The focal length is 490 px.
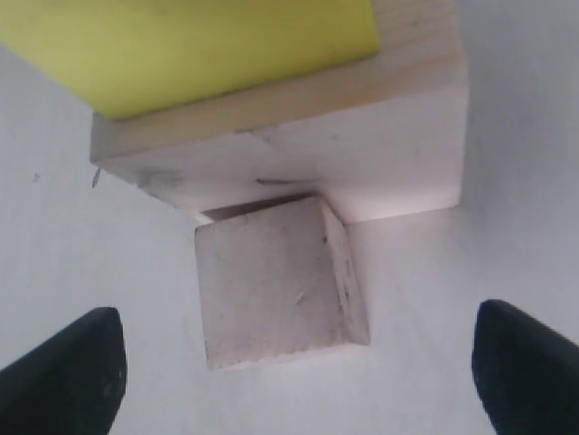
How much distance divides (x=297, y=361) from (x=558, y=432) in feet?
0.295

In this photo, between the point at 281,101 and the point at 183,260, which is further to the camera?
the point at 183,260

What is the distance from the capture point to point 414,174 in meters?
0.130

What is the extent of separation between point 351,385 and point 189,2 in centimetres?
12.4

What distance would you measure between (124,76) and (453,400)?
12.6 centimetres

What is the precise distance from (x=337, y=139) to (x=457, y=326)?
8.0 centimetres

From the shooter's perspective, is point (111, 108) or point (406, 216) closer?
point (111, 108)

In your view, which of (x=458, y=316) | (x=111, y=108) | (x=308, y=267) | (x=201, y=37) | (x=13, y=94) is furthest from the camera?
(x=13, y=94)

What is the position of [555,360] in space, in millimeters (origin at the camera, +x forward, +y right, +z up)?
(88, 48, -25)

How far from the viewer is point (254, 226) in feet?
0.454

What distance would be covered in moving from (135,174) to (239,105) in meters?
0.034

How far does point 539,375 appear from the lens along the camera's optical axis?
0.304 feet

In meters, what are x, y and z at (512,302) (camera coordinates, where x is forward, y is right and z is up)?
(0.149, 0.067, -0.026)

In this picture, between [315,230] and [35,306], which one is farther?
[35,306]

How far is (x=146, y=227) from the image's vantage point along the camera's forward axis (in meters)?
0.198

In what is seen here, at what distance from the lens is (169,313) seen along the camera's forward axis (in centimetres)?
18.4

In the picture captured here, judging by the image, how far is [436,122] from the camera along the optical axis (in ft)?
0.335

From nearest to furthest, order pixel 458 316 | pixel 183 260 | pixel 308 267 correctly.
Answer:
pixel 308 267 < pixel 458 316 < pixel 183 260

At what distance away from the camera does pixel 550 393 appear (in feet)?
0.293

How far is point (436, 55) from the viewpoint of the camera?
0.091 m

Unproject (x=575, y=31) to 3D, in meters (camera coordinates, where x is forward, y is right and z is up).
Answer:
(0.163, 0.096, 0.063)

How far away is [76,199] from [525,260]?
176 mm

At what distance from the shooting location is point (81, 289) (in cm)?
19.9
